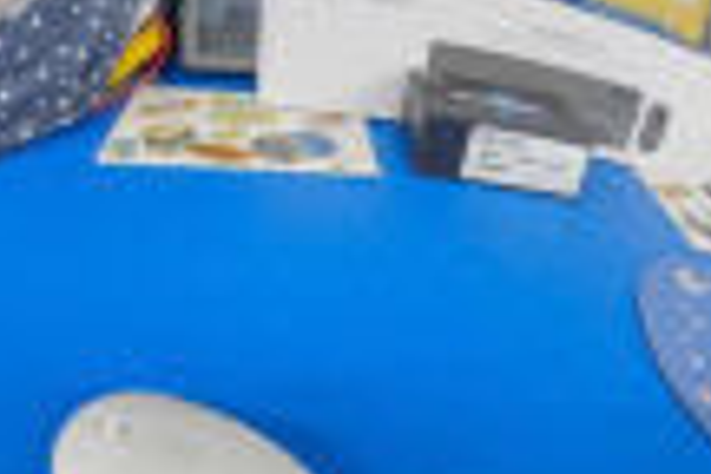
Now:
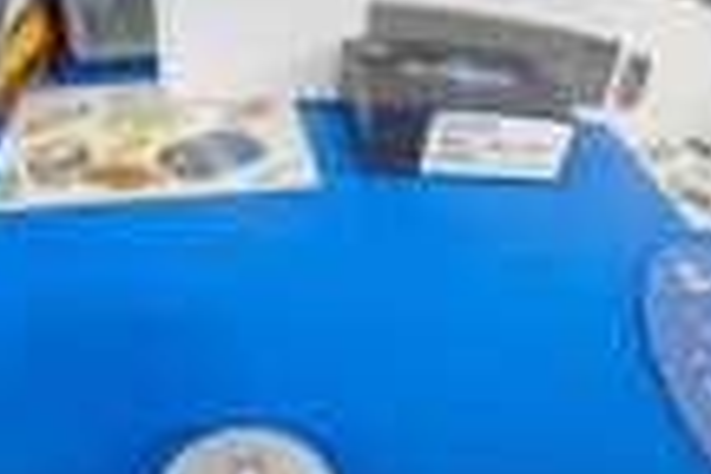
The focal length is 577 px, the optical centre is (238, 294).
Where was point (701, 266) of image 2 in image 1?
[697, 275]
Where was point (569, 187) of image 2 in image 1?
[587, 205]
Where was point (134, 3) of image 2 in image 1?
[239, 27]
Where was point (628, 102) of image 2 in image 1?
[649, 145]
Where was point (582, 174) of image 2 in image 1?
[600, 195]
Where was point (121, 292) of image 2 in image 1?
[215, 227]
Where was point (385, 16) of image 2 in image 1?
[442, 53]
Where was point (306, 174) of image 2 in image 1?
[368, 166]
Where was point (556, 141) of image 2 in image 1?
[575, 161]
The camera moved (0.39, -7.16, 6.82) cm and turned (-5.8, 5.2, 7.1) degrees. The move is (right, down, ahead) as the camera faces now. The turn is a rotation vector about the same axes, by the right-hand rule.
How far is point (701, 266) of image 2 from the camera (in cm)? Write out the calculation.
In image 1: (697, 275)
Lens distortion: too large to triangulate
Estimated depth ≈ 29.1 cm
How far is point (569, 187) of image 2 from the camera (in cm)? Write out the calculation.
In image 1: (587, 205)
Lens distortion: too large to triangulate
Estimated depth ≈ 34.4 cm
